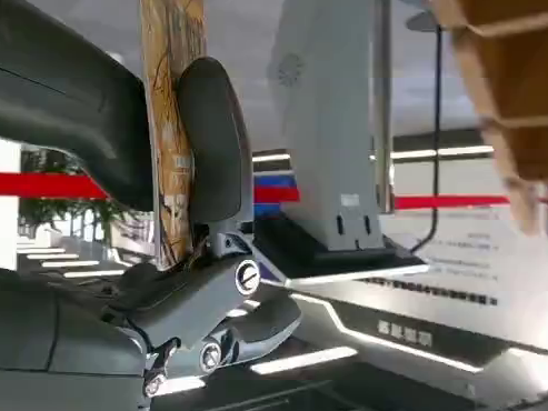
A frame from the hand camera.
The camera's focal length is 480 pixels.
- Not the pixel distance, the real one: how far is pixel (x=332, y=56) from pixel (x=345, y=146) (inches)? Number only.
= 9.2
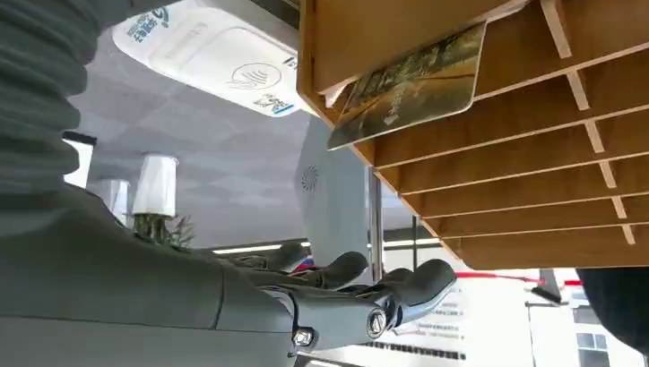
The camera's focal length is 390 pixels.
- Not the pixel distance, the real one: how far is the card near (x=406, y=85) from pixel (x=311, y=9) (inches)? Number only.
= 3.3
